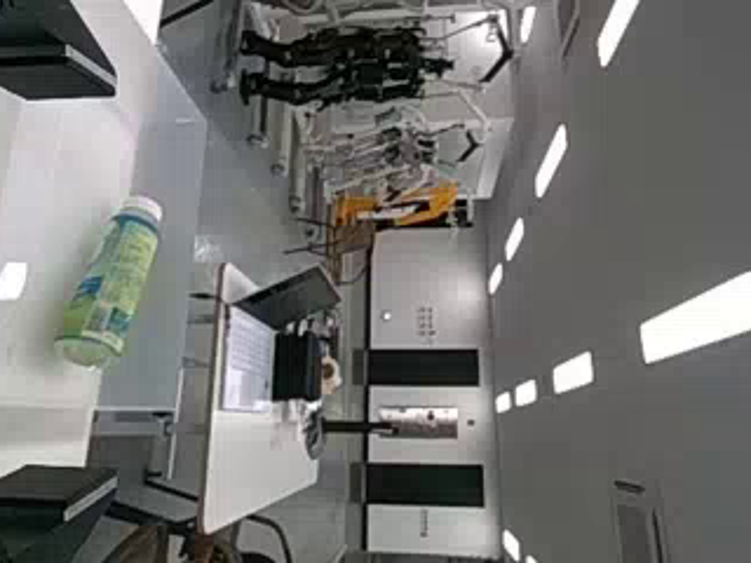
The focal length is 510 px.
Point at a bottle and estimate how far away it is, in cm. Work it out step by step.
Location: (111, 282)
Opposite edges: (86, 272), (141, 291)
Size in the image = sqrt((141 - 86)^2 + (291 - 272)^2) = 58 px
Real size ≈ 5.0 cm
Depth = focal length * real size / size in the image = 510 * 5.0 / 58 = 44.0 cm
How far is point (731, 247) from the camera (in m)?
2.539
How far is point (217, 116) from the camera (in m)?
2.973
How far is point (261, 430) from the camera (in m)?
1.394
